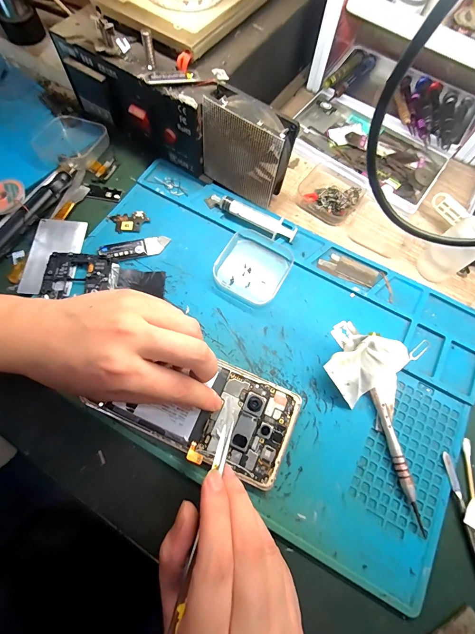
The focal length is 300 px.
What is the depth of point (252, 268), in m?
0.281
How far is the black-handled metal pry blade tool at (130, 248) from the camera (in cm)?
29.1
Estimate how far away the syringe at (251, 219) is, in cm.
30.2
